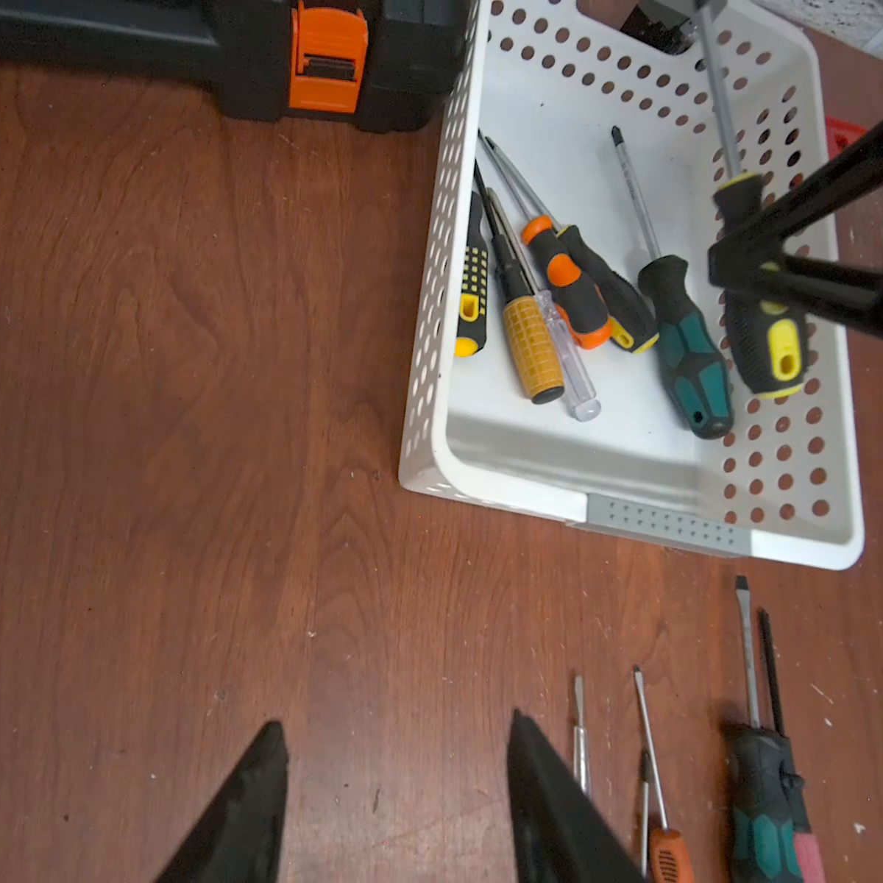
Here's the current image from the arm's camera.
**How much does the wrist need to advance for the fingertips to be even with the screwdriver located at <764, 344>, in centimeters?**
16.6

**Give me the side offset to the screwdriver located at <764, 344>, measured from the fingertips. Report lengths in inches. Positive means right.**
6.9

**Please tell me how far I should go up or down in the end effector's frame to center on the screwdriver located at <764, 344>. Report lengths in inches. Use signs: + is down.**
-1.0

